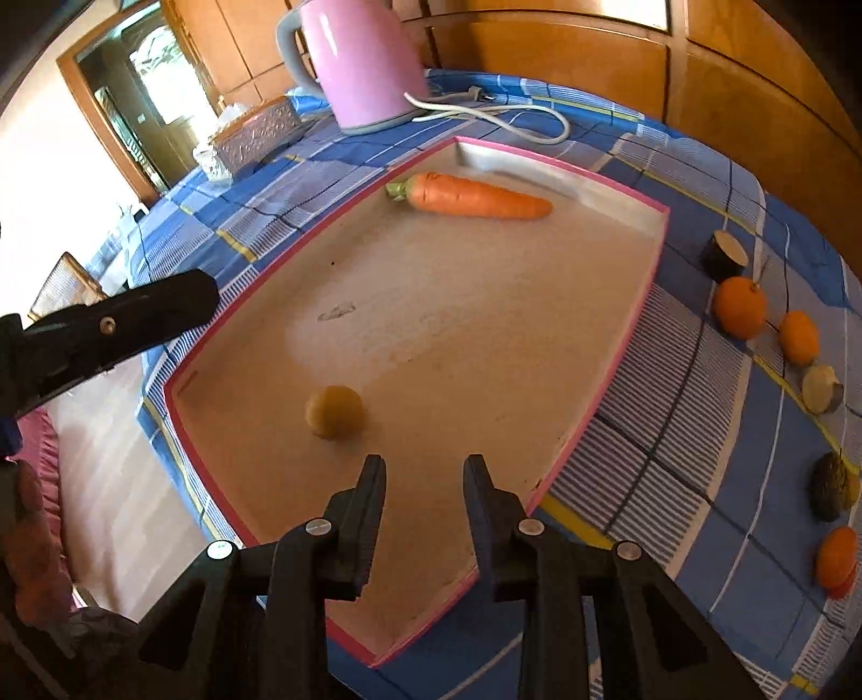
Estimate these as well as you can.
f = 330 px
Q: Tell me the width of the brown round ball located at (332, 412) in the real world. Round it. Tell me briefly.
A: 0.03 metres wide.
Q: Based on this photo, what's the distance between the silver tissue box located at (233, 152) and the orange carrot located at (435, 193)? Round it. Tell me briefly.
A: Around 0.41 metres, point to point.
